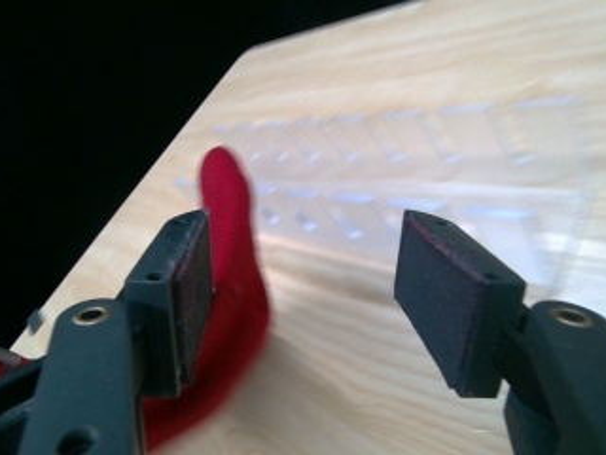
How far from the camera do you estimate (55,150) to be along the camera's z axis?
0.760 metres

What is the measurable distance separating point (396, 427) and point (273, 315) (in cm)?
11.5

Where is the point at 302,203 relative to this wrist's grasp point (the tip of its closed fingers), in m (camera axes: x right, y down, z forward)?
(0.000, -0.019, 0.153)

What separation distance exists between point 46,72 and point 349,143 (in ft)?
2.280

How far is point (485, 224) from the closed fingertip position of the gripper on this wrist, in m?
0.105

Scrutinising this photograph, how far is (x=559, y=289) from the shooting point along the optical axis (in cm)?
20.6

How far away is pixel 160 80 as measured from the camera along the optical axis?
0.831m

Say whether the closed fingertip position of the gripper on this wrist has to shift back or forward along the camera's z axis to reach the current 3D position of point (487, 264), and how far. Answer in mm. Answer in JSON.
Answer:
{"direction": "back", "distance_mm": 30}

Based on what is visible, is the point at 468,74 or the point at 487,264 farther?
the point at 468,74

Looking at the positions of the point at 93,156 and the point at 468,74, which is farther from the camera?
the point at 93,156

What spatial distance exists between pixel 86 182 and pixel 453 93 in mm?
740

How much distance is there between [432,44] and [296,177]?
18.0 cm

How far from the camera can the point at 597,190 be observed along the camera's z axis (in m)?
0.226

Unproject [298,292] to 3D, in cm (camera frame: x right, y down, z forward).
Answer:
(-0.4, 4.7, 29.5)

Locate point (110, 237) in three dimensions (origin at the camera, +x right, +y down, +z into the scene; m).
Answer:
(-0.259, 0.014, 0.528)

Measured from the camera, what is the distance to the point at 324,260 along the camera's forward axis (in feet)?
0.986

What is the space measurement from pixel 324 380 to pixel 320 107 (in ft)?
0.941

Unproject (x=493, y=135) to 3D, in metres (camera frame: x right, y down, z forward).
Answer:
(0.103, -0.050, 0.232)

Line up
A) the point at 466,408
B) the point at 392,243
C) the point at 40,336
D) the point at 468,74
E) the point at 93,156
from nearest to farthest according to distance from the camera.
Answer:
the point at 466,408 → the point at 392,243 → the point at 468,74 → the point at 40,336 → the point at 93,156

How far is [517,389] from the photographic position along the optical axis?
74 millimetres

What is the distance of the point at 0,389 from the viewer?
0.063 meters

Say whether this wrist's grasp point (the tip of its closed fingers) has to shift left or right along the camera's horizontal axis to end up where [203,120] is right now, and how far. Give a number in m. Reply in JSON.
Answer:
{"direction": "left", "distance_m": 0.147}

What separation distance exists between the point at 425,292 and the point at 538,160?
17.6 cm

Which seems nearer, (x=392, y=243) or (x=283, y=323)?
(x=392, y=243)

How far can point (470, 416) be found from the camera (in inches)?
7.68

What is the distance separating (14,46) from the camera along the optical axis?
0.677 meters

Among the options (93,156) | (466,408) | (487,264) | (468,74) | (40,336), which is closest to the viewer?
(487,264)
